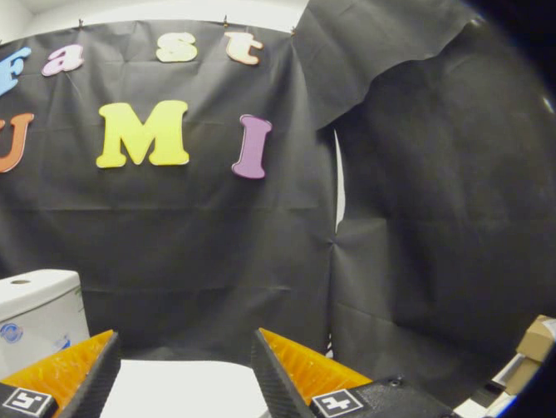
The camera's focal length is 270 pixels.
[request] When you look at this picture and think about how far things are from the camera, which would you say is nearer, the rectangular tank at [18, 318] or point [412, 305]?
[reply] It looks like the rectangular tank at [18, 318] is nearer.
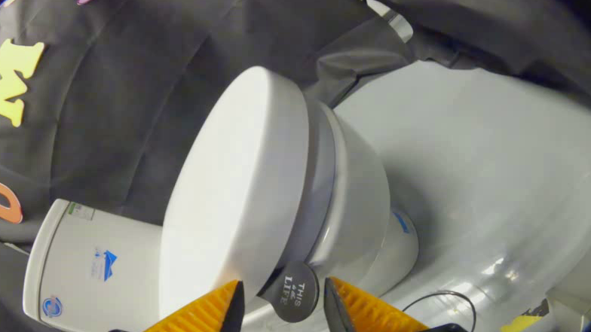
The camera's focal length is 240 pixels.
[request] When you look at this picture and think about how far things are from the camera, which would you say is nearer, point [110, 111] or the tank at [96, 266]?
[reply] It looks like the tank at [96, 266] is nearer.
